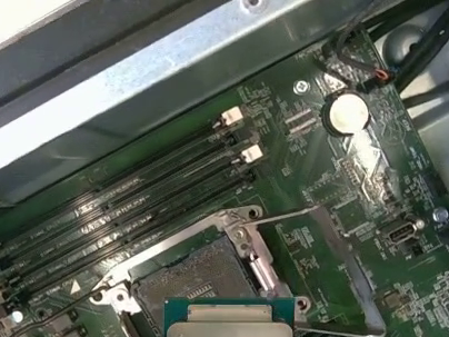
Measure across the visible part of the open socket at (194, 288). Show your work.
Actual span: about 5.8 cm
Edge pixels: (146, 314), (241, 264)
Apparent span = sqrt((241 - 146)^2 + (314 - 264)^2) = 107 px
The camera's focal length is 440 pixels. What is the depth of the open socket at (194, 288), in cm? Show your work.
Distance from the camera = focal length * actual span / apparent span = 440 * 5.8 / 107 = 23.9 cm
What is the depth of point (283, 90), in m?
0.23
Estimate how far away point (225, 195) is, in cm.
23.3
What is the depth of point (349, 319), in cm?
24.0
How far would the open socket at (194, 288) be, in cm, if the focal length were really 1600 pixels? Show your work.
Distance from the camera = focal length * actual span / apparent span = 1600 * 5.8 / 107 = 86.7 cm
